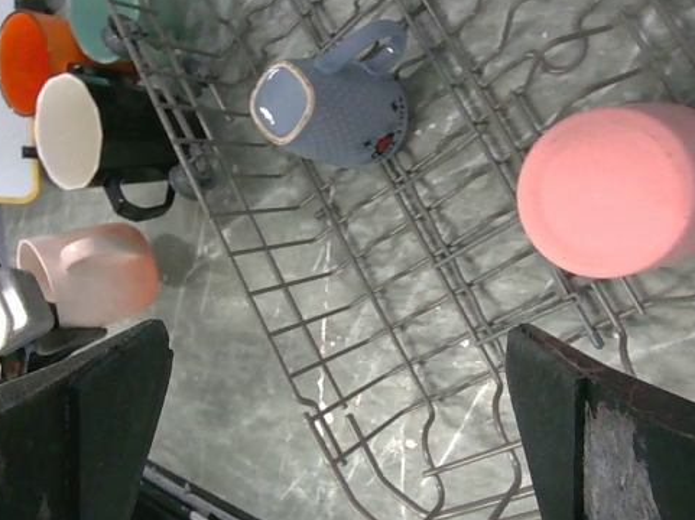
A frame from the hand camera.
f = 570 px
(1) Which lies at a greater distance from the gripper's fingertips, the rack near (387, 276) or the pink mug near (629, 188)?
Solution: the rack
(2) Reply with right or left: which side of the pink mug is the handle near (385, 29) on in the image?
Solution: left
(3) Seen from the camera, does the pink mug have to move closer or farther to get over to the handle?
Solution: farther
